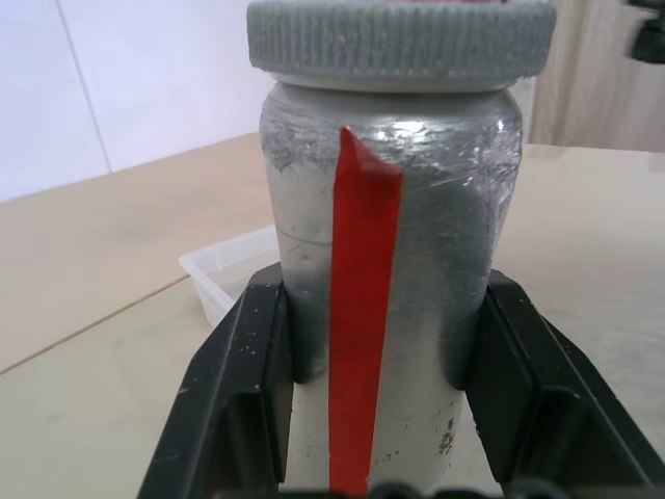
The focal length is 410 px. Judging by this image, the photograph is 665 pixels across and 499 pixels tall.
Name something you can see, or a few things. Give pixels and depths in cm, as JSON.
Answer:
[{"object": "red strip", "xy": [364, 313], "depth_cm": 6.4}]

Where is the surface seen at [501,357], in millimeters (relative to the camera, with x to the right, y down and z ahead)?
(28, 18, 69)

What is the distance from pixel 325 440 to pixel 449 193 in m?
0.06

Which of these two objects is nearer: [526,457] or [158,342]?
[526,457]

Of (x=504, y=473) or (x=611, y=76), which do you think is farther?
(x=611, y=76)

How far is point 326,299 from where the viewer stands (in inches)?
2.79

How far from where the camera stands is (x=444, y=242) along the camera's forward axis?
0.06 metres

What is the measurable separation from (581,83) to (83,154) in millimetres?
956

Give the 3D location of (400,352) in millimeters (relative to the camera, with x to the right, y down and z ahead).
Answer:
(12, 18, 72)

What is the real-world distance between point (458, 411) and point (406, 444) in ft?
0.05

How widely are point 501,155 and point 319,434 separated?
0.218ft

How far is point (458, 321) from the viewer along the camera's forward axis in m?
0.07

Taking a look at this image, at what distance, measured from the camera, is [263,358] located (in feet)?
0.21

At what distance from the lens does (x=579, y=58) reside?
0.84 m

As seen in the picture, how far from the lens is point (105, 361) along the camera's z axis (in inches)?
9.36

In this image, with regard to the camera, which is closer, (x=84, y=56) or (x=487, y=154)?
(x=487, y=154)

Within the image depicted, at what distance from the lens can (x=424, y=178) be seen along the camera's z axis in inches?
2.33

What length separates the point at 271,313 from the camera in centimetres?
7.2
